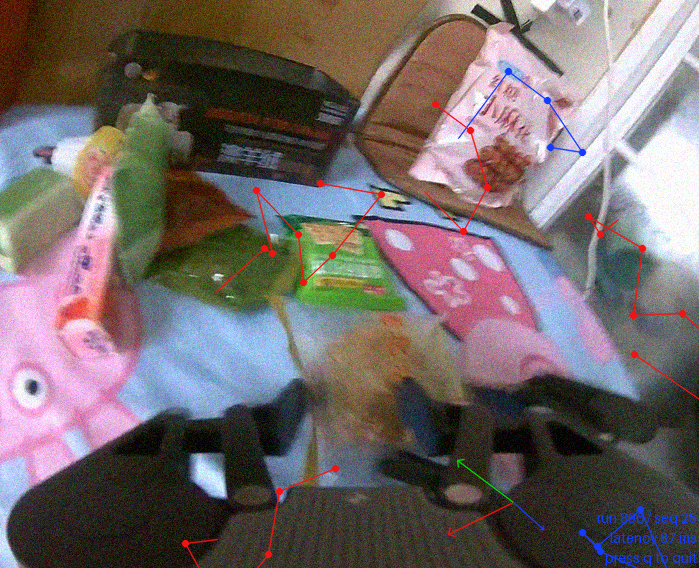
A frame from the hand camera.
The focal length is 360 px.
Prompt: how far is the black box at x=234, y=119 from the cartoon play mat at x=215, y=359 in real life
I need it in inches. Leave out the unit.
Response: 6.6

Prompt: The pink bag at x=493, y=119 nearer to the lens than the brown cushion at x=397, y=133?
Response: Yep.

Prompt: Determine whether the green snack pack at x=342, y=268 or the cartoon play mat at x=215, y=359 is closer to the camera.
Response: cartoon play mat

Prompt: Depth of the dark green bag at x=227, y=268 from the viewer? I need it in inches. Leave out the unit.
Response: 6.8

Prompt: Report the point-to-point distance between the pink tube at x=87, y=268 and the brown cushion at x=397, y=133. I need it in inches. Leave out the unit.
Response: 16.3

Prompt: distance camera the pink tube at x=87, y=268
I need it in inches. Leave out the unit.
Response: 4.8

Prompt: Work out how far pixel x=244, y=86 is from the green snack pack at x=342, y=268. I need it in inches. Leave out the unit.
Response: 5.6

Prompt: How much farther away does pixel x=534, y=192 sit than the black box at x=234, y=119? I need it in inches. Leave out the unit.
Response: 16.1

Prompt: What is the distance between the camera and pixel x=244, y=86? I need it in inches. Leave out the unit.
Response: 8.2

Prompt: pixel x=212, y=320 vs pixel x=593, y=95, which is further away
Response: pixel x=593, y=95

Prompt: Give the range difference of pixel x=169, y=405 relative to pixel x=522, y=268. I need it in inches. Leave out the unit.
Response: -10.5

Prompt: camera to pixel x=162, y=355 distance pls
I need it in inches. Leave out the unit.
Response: 5.4

